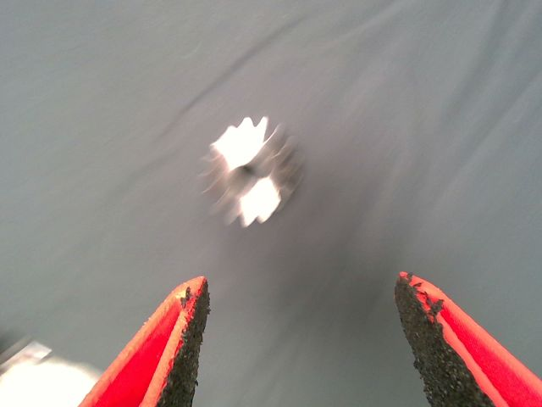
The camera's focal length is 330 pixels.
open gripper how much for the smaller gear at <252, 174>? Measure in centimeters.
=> About 6.5 centimeters, judging by the image.
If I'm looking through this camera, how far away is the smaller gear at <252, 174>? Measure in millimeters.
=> 207 millimeters from the camera.
